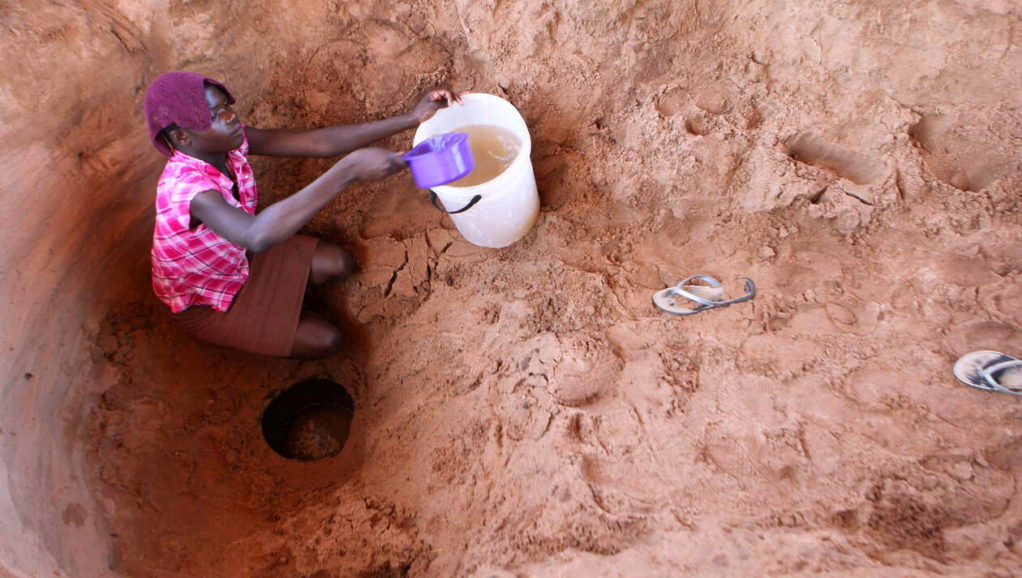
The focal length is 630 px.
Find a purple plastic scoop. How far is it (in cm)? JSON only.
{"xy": [440, 160], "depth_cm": 136.6}
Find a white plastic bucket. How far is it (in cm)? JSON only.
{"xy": [496, 192], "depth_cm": 153.3}
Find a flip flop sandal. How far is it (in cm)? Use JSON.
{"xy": [698, 295], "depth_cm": 150.8}
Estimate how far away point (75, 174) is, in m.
1.542
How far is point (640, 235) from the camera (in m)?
1.693
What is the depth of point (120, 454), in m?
1.499
